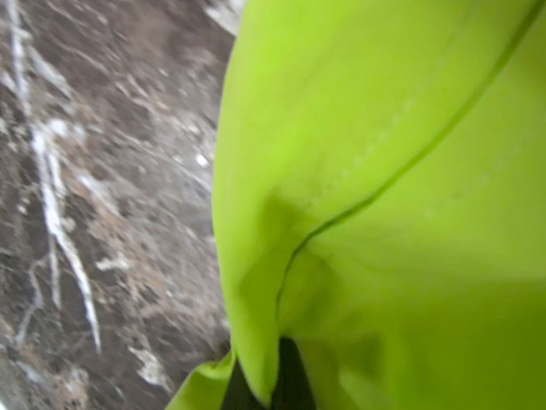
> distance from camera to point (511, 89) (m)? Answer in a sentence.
Its depth is about 0.073 meters.
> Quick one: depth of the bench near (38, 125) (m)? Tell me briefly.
Depth: 0.116 meters.
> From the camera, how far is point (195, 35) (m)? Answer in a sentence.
I'd say 0.090 meters.
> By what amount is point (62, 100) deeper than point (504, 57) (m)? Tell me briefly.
0.038 meters more distance.
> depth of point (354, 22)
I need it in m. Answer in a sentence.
The depth is 0.076 meters.
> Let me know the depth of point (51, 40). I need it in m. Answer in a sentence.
It's 0.105 meters away.
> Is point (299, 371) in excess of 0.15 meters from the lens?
no
